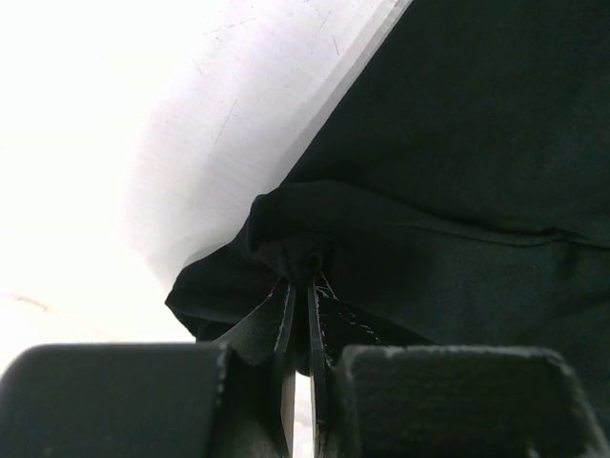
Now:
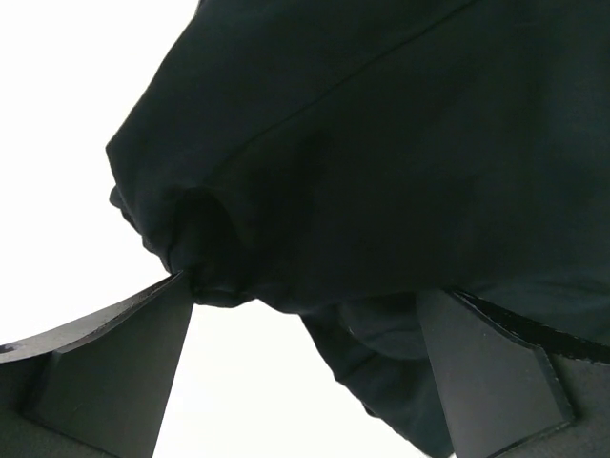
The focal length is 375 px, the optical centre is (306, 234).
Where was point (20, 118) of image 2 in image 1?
[77, 213]
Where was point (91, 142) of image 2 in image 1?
[162, 237]
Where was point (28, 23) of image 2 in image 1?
[108, 128]
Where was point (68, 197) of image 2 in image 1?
[121, 286]
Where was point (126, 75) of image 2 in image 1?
[217, 179]
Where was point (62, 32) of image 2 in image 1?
[148, 138]
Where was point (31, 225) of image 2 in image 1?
[70, 311]
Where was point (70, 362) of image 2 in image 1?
on the gripper
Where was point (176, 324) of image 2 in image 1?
on the gripper
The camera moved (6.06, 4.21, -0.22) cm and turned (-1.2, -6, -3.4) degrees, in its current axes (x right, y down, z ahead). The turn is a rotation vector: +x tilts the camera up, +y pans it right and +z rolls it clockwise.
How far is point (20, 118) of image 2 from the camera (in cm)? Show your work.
Match in image 1: (77, 213)
Lens distortion: small
Without the rotation = (77, 213) rotated by (1.2, 6, 3.4) degrees = (129, 195)
Disparity in x = 129 - 20 = 109 px
Pixels from centre = 129 - 306 = -177 px
Depth = (focal length · move right - pixels from centre · move ahead) / disparity = (375 · 6.06 - (-177) · (-0.22)) / 109 = (2272.5 - 38.94) / 109 = 2233.56 / 109 = 20.5 cm
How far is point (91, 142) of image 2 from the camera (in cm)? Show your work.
Match in image 1: (162, 237)
Lens distortion: small
Without the rotation = (162, 237) rotated by (1.2, 6, 3.4) degrees = (206, 222)
Disparity in x = 206 - 91 = 115 px
Pixels from centre = 206 - 306 = -100 px
Depth = (focal length · move right - pixels from centre · move ahead) / disparity = (375 · 6.06 - (-100) · (-0.22)) / 115 = (2272.5 - 22) / 115 = 2250.5 / 115 = 19.6 cm
